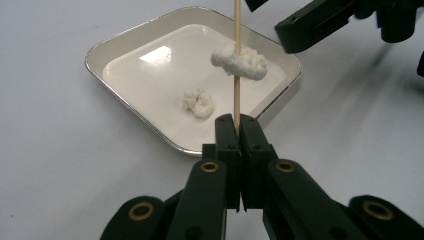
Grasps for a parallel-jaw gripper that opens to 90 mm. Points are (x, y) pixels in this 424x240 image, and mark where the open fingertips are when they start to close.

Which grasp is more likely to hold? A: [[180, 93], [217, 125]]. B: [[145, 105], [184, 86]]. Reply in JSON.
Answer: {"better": "A", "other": "misses"}

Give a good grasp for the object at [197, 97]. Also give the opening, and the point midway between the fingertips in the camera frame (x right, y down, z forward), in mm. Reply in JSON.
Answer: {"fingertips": [[169, 106], [225, 110]], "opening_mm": 45, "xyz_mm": [-12, -9, 175]}

